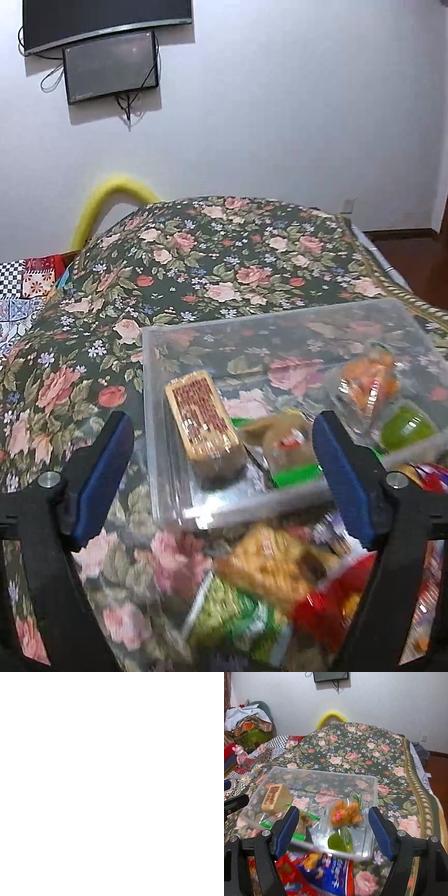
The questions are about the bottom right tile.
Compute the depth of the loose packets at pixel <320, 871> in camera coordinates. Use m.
0.134 m.
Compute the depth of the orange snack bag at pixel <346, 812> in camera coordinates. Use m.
0.217 m.
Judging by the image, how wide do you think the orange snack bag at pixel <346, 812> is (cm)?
6.1 cm.
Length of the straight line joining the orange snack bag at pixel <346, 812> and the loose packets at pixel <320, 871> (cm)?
11.5 cm.
